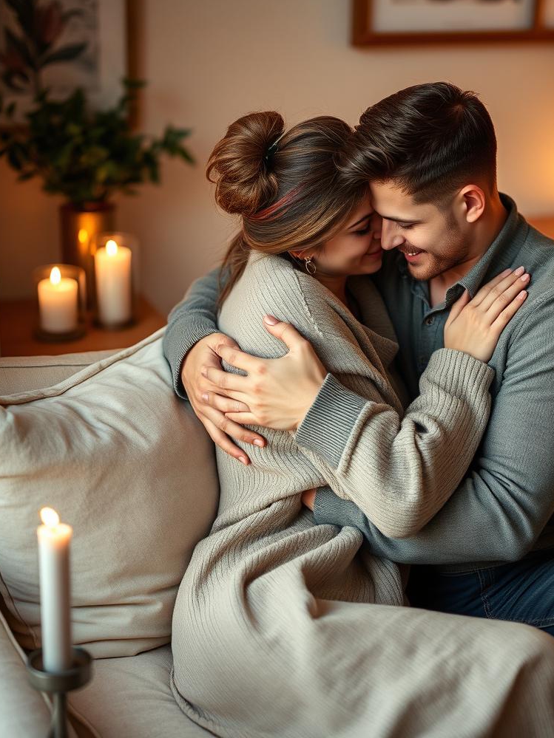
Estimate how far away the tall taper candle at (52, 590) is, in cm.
91.6
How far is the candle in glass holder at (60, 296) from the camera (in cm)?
197.4
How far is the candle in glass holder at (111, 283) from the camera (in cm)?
205.7
